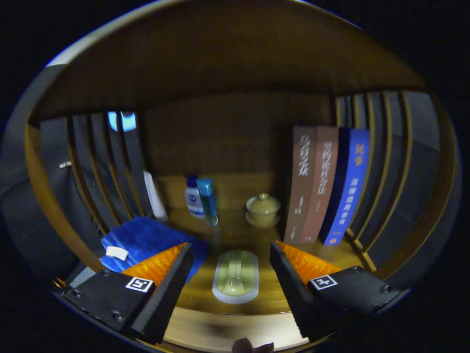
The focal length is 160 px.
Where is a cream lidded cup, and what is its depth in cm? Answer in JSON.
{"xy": [263, 210], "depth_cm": 34.5}
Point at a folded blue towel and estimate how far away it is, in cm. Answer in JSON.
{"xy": [144, 243], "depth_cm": 24.6}
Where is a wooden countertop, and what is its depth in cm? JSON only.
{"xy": [233, 230], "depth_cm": 37.0}
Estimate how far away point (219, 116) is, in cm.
36.0
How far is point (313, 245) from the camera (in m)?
0.29
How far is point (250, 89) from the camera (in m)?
0.31
